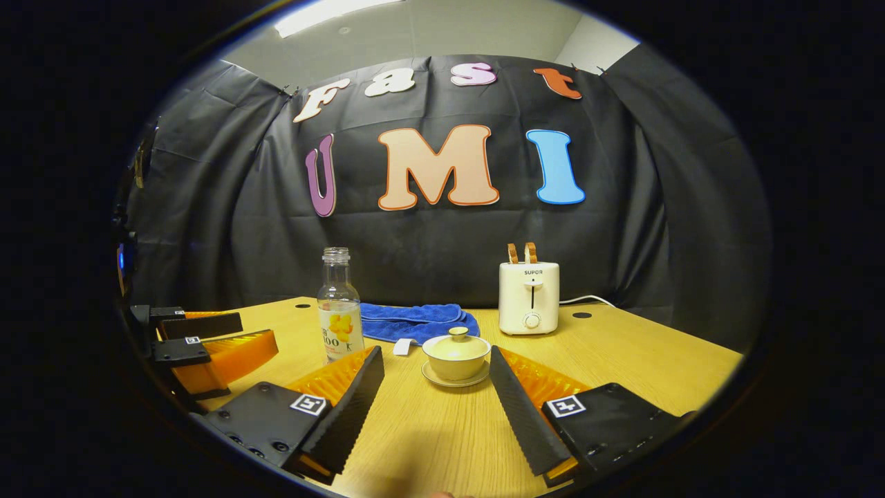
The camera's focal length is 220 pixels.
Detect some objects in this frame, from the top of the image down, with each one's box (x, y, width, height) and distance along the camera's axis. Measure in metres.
orange letter M: [378, 124, 122, 86], 0.642 m
blue letter I: [526, 129, 60, 75], 0.609 m
purple letter U: [306, 134, 30, 83], 0.676 m
white toaster: [499, 244, 60, 91], 0.424 m
clear glass bottle: [317, 247, 47, 115], 0.268 m
blue towel: [361, 303, 118, 43], 0.491 m
pale yellow lidded bowl: [422, 326, 69, 54], 0.244 m

